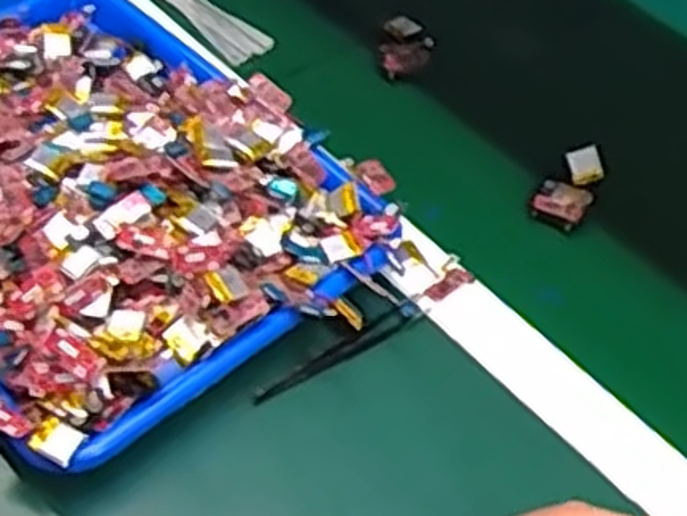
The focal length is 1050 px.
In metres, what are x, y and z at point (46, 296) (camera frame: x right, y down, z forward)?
(-0.147, 0.019, 0.514)

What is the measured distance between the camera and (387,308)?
585 mm

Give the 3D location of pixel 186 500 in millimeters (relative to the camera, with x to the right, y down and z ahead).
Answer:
(-82, 127, 543)

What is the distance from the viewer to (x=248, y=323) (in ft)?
1.773

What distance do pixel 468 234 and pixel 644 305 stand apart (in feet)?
0.363

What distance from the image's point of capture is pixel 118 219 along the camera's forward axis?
1.784 feet

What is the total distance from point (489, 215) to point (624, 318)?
10.4cm

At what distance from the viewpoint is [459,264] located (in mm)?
618

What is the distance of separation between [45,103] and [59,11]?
0.367 feet

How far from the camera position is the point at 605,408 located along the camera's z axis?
56.3 cm

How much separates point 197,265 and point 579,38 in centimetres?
86.1

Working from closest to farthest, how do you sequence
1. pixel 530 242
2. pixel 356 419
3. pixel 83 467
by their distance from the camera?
pixel 83 467, pixel 356 419, pixel 530 242

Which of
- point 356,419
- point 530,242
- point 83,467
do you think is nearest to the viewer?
point 83,467

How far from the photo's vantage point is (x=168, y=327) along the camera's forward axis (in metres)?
0.525

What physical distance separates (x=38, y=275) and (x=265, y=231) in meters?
0.126

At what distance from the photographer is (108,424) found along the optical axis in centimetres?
50.7

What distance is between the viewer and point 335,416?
56.3 cm

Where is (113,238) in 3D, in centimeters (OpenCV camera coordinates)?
(-11.9, -1.0, 54.0)

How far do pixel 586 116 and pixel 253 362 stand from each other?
86.3cm

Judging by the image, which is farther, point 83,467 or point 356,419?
point 356,419

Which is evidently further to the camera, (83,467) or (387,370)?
(387,370)

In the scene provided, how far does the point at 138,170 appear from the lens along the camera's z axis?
0.567 meters

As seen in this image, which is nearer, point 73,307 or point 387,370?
point 73,307
